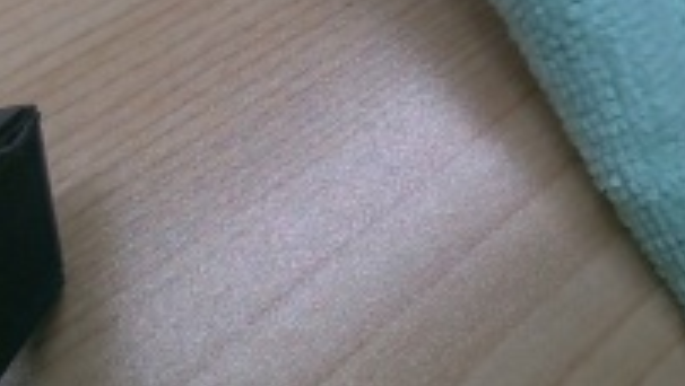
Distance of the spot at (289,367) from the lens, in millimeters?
94 mm, roughly.

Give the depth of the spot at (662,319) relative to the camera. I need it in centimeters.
Somewhere near 9.5 cm.

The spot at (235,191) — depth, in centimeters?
10.2 cm or so.

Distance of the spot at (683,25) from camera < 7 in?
yes

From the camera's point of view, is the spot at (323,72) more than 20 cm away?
no

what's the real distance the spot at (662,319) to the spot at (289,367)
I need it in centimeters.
The distance is about 4.8 cm.

